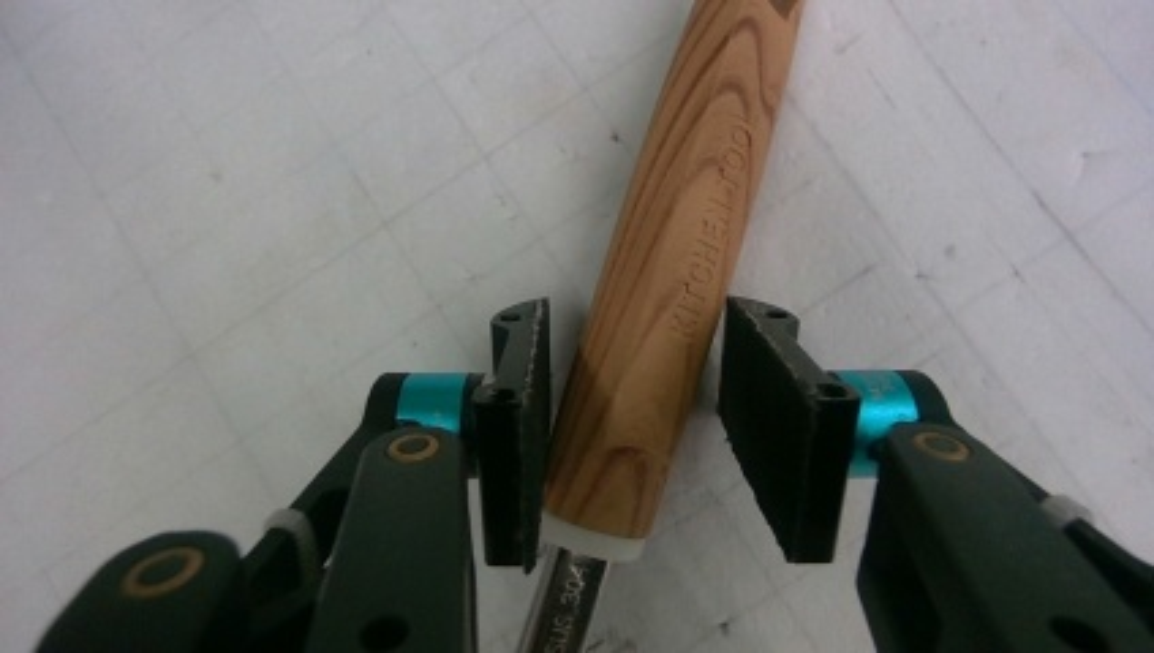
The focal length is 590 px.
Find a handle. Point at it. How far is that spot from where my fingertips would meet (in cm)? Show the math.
Where the fingertips would meet: pixel (623, 360), depth ≈ 11.2 cm
Handle: pixel (681, 246), depth ≈ 8.9 cm
Ahead = object depth − fingertip depth = 8.9 − 11.2 = -2.3 cm
Right of the fingertips ≈ 0.7 cm
Down from the fingertips ≈ -1.9 cm
Distance = √(ahead² + right² + down²) = √((-2.3)² + 0.7² + (-1.9)²) = 3.1 cm
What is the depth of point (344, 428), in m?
0.110
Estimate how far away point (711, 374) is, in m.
0.103
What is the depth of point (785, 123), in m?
0.108
